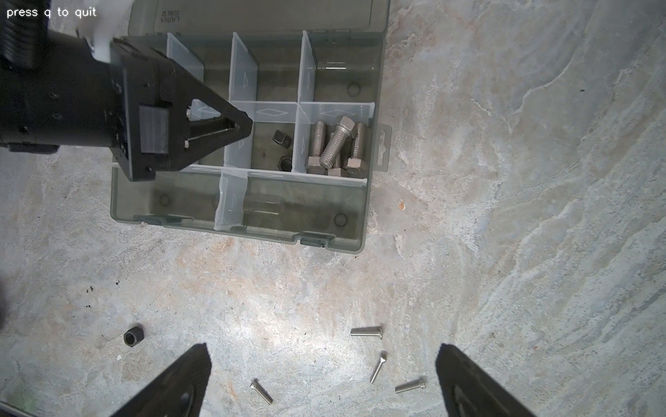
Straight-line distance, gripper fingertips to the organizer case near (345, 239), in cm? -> Approx. 18.8 centimetres.
